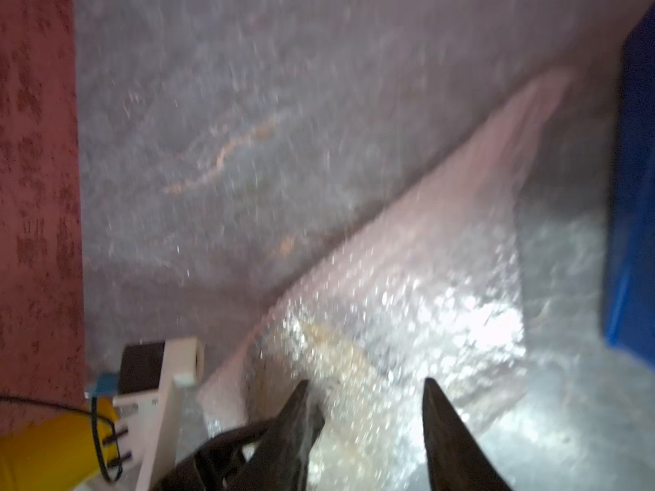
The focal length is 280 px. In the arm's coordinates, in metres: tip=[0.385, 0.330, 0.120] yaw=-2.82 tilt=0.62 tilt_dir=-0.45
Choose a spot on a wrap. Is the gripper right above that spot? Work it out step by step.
Wrap: pixel (421, 298)
Where the gripper would land: (435, 313)
Offset right in the picture ≈ -0.011 m
Offset up in the picture ≈ 0.009 m
Picture right, in the arm's axes = (cos(yaw), sin(yaw)) = (cos(-2.82), sin(-2.82)) = (-0.949, -0.316)
Picture up, in the arm's axes = (-sin(yaw), cos(yaw)) = (0.316, -0.949)
Move = offset right * picture right + offset up * picture up = -0.011 * (-0.949, -0.316) + 0.009 * (0.316, -0.949) = (0.013, -0.005) m
Target = tip + move = (0.385, 0.330) + (0.013, -0.005) = (0.398, 0.325) m
Distance to move = sqrt(0.013^2 + (-0.005)^2) = 0.014 m
Lined up (within 0.02 m)? 0.014 < 0.02, so yes
